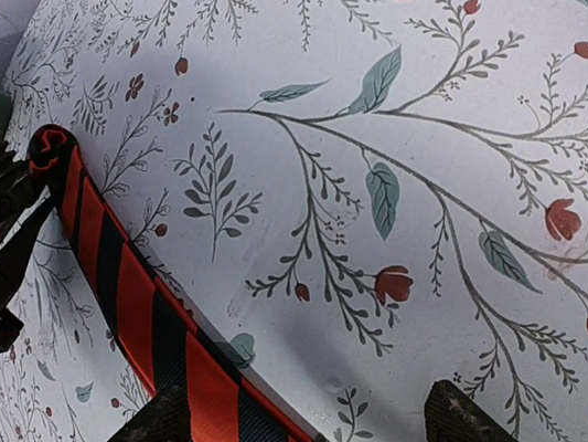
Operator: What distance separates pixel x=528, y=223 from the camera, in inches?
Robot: 3.6 inches.
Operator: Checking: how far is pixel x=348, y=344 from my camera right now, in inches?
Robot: 4.4 inches.
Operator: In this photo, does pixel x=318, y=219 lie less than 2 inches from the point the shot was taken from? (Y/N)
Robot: N.
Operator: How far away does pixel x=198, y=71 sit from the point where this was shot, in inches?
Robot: 6.5 inches.
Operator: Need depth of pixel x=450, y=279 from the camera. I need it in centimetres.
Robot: 10.0 centimetres.
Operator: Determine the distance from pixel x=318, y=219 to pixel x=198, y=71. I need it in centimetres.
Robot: 9.8 centimetres.
